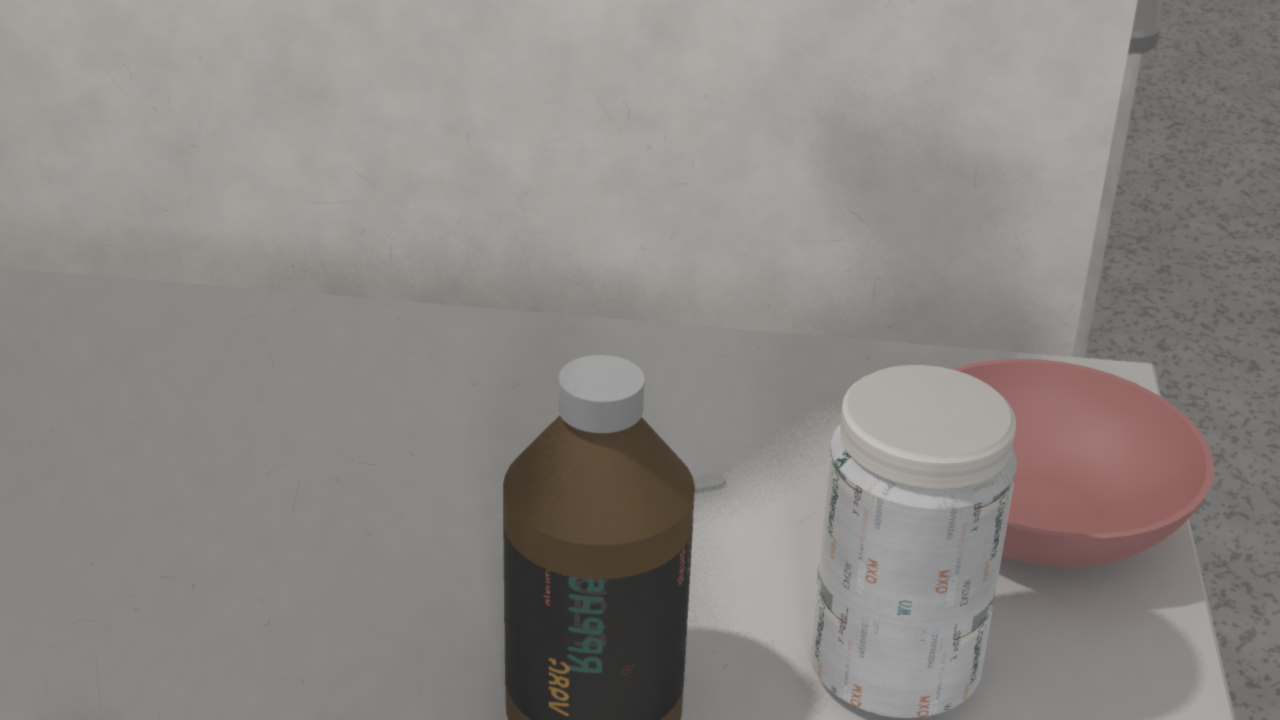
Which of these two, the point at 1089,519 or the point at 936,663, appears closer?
the point at 936,663

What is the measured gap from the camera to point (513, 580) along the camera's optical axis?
674 mm

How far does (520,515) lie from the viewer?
0.655 m

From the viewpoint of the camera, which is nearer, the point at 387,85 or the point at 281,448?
the point at 281,448

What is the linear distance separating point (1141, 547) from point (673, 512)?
0.233 meters

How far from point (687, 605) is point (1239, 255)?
2086 millimetres

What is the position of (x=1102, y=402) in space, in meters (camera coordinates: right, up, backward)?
(0.216, -0.020, -0.868)

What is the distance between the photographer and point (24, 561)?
793mm

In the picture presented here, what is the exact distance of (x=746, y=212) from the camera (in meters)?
1.265

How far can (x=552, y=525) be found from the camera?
64.7 centimetres

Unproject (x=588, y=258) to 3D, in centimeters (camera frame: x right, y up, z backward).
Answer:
(-3.6, 7.1, -129.8)

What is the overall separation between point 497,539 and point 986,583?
0.226 metres

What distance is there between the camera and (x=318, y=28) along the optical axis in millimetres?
1228

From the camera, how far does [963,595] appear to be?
692mm

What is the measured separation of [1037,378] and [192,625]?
15.79 inches

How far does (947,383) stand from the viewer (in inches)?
27.50

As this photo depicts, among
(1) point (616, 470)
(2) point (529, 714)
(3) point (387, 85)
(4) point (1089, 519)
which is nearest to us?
(1) point (616, 470)
